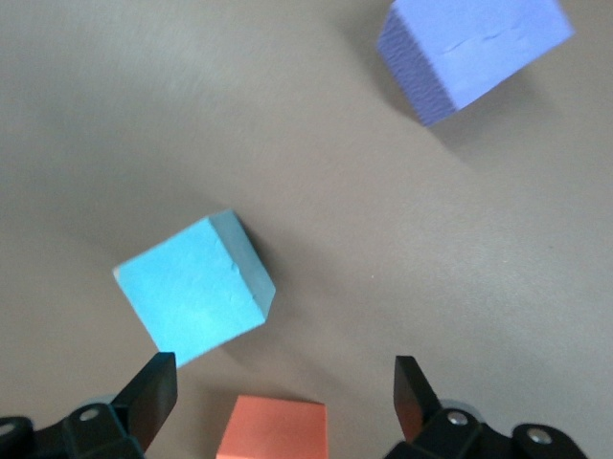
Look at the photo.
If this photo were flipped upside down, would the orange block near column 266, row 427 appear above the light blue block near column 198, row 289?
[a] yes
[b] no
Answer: a
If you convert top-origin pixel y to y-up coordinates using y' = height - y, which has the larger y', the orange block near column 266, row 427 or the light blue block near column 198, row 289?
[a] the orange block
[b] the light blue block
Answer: b
